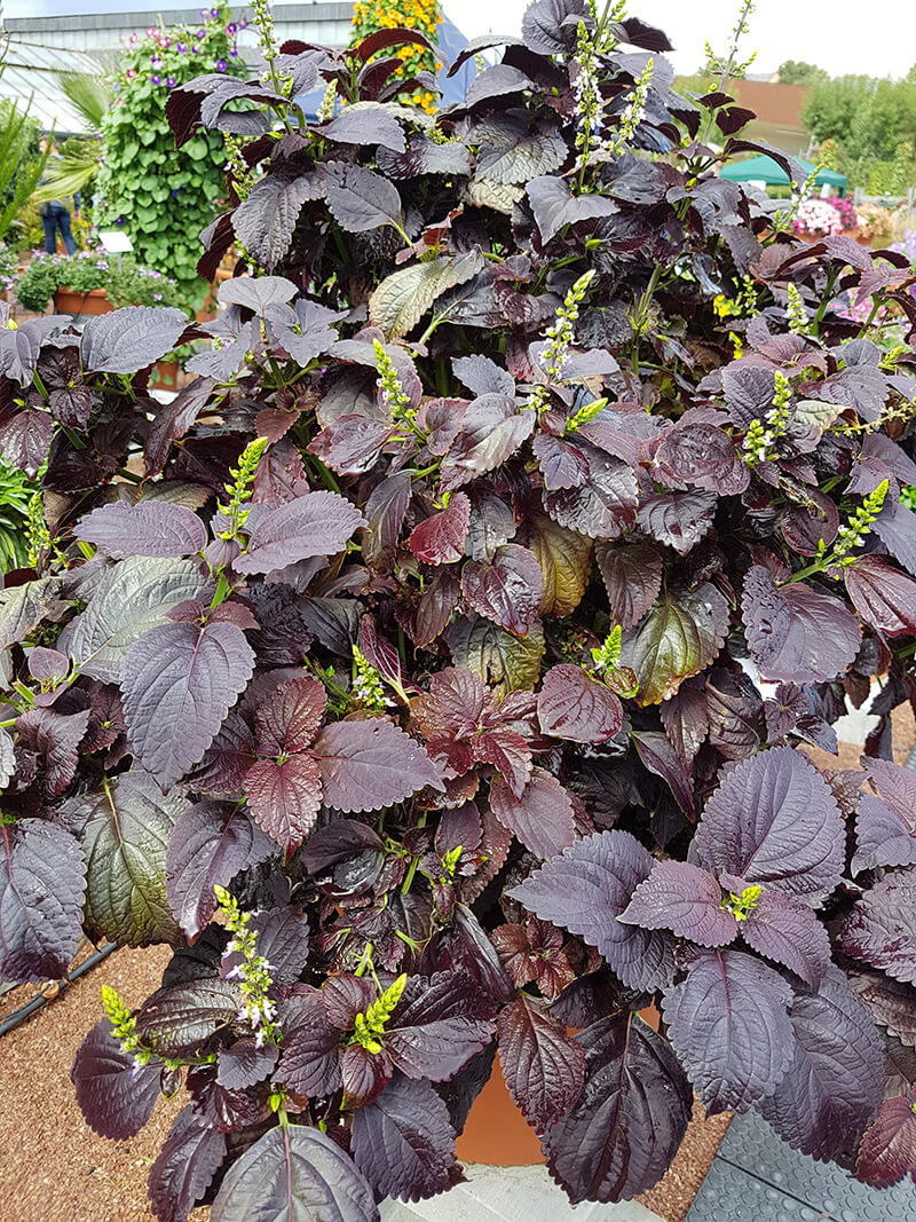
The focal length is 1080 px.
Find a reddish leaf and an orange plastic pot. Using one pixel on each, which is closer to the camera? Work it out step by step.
Reddish leaf: at (285, 797), depth ≈ 61.8 cm
Orange plastic pot: at (507, 1122), depth ≈ 90.7 cm
Compare the depths: 61.8 < 90.7
Answer: reddish leaf
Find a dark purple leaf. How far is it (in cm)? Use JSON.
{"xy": [621, 1114], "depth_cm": 67.3}
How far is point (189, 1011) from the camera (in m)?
0.64
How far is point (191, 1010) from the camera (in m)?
0.64
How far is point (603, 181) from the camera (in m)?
0.83
